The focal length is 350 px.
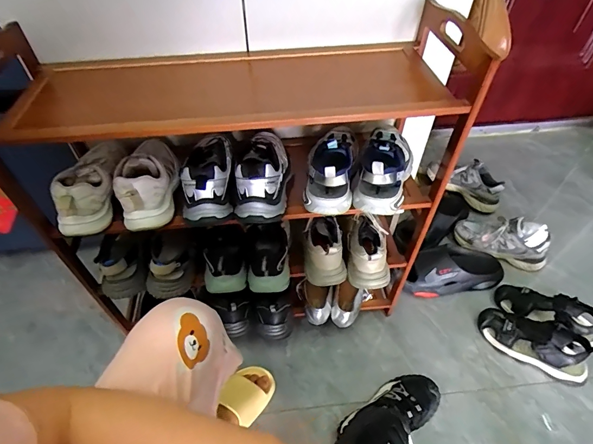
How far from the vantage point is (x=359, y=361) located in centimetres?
82.1

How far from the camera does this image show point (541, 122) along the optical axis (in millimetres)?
1452

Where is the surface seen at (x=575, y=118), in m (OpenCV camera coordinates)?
(1.097, -0.405, 1.420)

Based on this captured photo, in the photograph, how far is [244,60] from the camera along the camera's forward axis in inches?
24.32

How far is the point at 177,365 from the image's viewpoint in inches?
15.30

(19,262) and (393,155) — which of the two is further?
(19,262)

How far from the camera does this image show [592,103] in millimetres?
1377

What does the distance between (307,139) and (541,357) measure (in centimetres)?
71.8

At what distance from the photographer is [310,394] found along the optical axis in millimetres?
780

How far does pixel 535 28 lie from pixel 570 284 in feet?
2.801

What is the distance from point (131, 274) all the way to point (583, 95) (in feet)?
5.467

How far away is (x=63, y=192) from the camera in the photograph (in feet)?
1.726

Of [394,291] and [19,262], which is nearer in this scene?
[394,291]

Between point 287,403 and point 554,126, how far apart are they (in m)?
1.475

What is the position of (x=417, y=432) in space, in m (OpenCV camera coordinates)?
(0.253, 0.442, 0.722)

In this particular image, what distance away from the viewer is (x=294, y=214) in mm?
612

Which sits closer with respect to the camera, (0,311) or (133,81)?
(133,81)

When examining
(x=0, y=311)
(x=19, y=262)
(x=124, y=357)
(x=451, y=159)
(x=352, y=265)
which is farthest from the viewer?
(x=19, y=262)

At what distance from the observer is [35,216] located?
0.586 m

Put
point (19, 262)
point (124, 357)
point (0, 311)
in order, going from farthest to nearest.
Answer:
point (19, 262), point (0, 311), point (124, 357)

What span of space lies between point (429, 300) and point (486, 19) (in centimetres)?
64.8

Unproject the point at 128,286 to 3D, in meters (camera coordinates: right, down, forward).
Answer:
(-0.333, 0.129, 0.684)

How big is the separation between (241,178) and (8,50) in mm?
431
